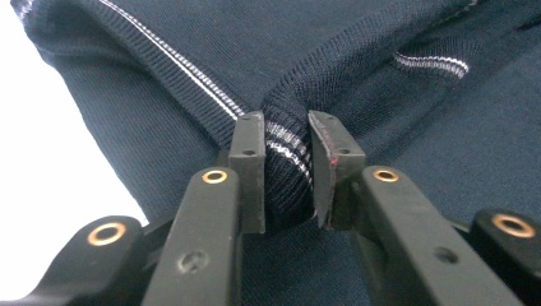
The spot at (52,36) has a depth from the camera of 0.157 m.
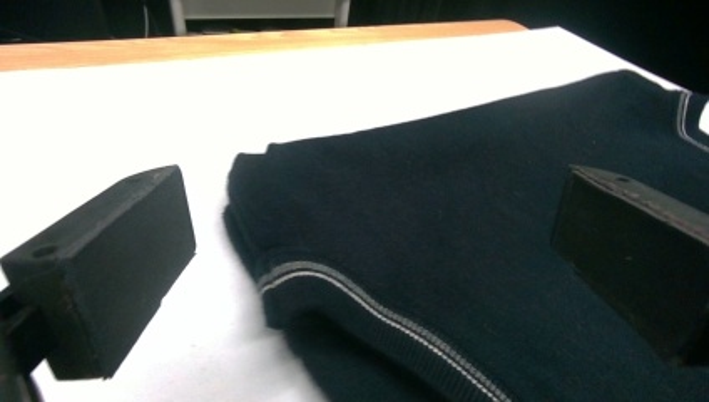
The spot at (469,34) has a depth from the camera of 0.575 m.
